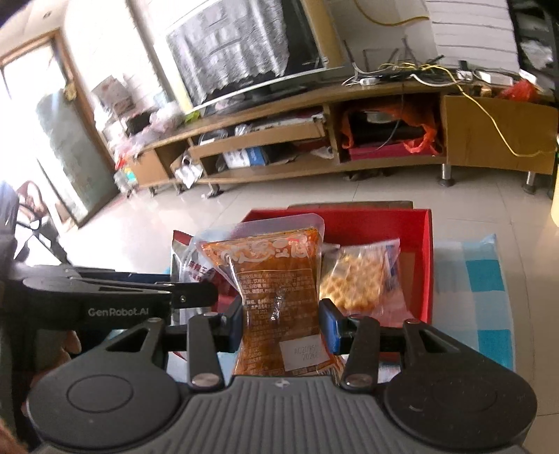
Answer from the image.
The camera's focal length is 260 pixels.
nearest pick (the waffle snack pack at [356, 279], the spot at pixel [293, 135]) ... the waffle snack pack at [356, 279]
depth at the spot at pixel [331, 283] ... 11 in
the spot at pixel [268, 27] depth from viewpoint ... 31 in
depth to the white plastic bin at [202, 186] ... not in frame
